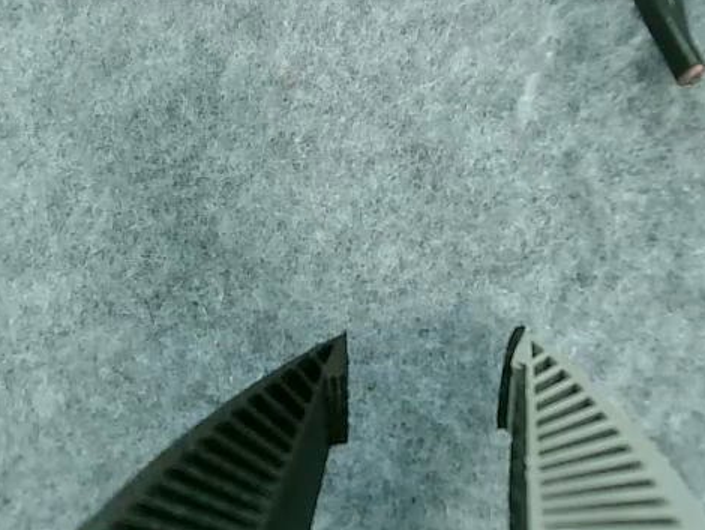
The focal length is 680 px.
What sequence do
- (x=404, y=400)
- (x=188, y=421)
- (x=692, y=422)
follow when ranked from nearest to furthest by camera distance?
(x=692, y=422) → (x=404, y=400) → (x=188, y=421)

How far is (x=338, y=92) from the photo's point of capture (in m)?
0.159

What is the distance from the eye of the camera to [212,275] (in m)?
0.166

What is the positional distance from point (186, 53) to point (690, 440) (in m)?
0.147

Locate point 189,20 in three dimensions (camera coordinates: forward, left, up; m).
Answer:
(0.179, 0.042, 0.064)

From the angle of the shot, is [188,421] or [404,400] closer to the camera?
[404,400]

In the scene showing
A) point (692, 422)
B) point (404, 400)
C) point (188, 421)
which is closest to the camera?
point (692, 422)

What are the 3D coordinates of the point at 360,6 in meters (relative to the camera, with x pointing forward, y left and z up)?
(0.159, -0.002, 0.061)

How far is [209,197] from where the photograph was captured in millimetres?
169

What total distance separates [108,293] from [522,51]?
117 millimetres

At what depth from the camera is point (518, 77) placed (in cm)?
14.2

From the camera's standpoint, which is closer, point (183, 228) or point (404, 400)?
point (404, 400)

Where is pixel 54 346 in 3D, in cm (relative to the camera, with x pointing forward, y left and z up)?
(18.3, 7.8, -2.1)

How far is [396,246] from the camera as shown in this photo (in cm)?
14.8

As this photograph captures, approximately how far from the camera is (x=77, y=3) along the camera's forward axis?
19.5cm

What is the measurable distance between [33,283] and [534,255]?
134 millimetres

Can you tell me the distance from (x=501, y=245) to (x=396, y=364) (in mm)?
34

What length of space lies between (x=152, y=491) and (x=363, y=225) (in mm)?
78

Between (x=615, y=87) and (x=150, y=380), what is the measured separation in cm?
12.5

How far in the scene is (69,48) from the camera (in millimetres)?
194

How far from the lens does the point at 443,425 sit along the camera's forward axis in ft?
0.458

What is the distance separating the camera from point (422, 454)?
0.461 ft

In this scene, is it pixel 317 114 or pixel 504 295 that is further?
pixel 317 114
